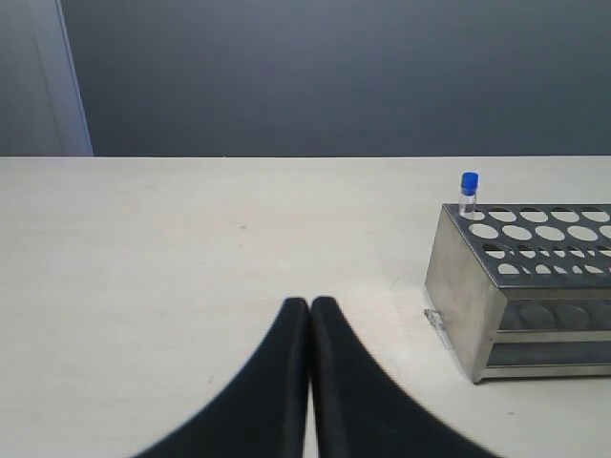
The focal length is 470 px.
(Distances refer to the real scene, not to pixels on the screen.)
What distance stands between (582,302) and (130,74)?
0.844 metres

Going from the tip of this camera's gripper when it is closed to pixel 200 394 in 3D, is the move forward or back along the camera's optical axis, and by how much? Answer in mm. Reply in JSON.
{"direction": "forward", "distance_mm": 216}

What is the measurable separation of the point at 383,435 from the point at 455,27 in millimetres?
939

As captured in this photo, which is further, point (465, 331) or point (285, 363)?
point (465, 331)

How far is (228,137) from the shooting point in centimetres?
97.9

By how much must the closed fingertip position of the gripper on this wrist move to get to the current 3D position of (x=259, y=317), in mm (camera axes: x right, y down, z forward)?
(-40, 63, 288)

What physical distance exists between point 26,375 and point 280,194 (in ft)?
1.130

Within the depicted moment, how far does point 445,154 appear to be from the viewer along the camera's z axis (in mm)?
1022

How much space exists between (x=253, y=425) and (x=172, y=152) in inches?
38.34

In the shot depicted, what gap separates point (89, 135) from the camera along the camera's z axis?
0.955 m

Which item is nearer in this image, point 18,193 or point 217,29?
point 18,193

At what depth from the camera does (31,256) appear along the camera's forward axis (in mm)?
477

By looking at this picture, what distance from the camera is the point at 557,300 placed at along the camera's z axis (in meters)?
0.324

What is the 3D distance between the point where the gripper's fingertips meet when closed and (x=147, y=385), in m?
0.267

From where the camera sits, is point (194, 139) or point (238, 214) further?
point (194, 139)

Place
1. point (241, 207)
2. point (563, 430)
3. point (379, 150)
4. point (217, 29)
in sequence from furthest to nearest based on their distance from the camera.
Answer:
point (379, 150) → point (217, 29) → point (241, 207) → point (563, 430)

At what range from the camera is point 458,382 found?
0.353m

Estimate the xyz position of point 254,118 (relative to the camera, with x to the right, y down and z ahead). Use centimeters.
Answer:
(-10.1, -18.2, 96.0)

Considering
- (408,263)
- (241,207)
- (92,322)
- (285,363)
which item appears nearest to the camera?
(285,363)

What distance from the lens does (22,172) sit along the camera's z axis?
646 millimetres

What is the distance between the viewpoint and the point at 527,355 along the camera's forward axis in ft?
1.124

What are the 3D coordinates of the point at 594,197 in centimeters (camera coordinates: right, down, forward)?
(38.4, -1.4, 62.8)

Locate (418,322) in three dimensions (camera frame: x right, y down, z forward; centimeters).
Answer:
(10.0, 10.0, 41.0)

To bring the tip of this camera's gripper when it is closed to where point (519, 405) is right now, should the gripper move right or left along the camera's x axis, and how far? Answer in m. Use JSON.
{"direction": "right", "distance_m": 0.151}

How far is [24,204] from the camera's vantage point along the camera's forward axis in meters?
0.568

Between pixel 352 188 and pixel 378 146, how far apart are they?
397mm

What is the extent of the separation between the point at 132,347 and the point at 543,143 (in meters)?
0.945
